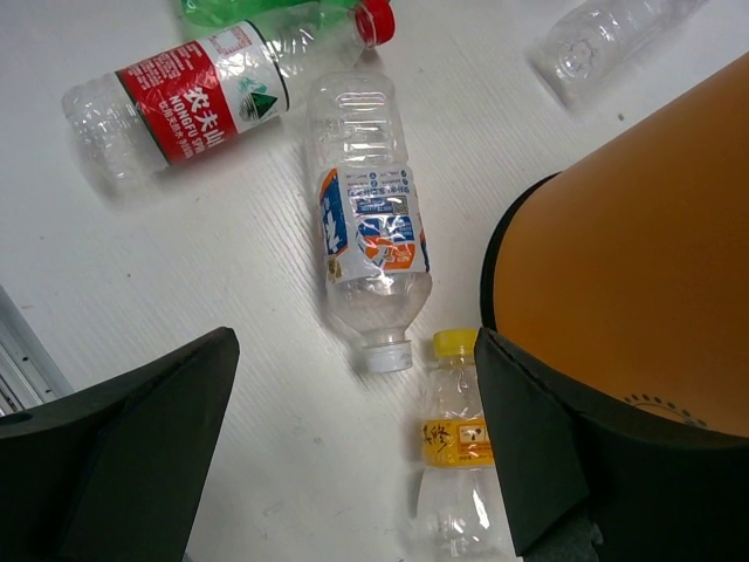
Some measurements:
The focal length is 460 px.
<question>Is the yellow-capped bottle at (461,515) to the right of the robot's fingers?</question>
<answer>Yep.</answer>
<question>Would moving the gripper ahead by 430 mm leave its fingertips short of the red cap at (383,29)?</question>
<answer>Nope.</answer>
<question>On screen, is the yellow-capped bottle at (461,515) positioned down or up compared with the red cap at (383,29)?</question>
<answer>down</answer>
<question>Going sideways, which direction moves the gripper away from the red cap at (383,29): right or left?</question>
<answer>left</answer>
